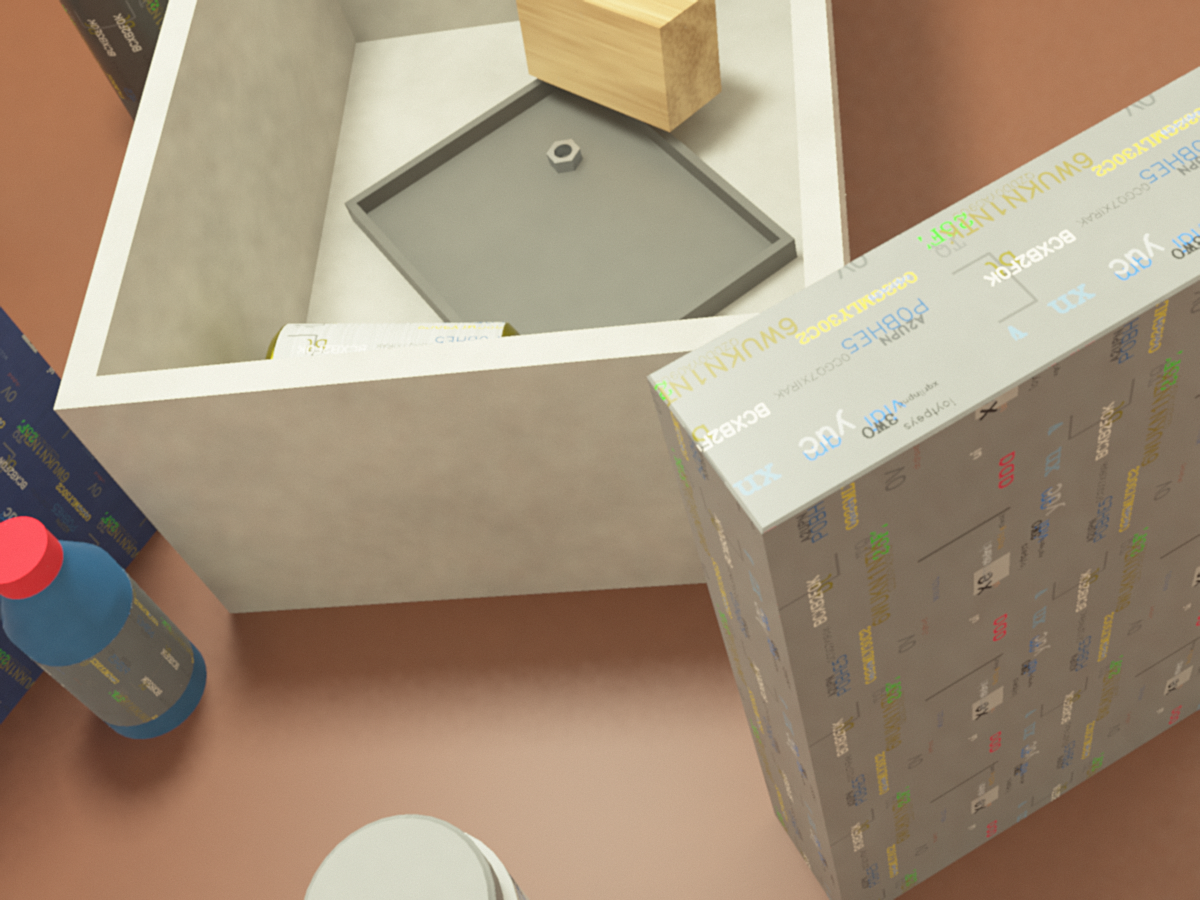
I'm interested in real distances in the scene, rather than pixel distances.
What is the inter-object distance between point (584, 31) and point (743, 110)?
0.325ft

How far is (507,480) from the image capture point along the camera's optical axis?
2.002ft

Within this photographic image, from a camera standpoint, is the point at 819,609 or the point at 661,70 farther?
the point at 661,70

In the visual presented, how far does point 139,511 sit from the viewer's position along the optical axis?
28.99 inches

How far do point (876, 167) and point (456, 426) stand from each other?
32.1cm

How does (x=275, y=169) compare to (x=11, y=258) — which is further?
(x=11, y=258)

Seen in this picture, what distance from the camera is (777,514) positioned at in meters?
0.336

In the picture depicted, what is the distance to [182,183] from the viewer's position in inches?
26.47

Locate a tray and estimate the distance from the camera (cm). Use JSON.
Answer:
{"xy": [568, 228], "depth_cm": 80.2}

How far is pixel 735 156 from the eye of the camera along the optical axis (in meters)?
0.811

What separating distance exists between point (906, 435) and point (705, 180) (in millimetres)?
473

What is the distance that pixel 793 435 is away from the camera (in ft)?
1.137

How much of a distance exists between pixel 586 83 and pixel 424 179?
0.105 m

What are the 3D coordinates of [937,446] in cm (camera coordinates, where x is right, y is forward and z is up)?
(7.7, 34.5, 0.1)

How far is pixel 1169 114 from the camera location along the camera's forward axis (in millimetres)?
377

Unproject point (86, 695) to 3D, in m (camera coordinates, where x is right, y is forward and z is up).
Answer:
(-0.220, 0.651, -0.105)

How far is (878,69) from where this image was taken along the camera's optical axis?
2.720ft

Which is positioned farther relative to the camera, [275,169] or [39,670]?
[275,169]
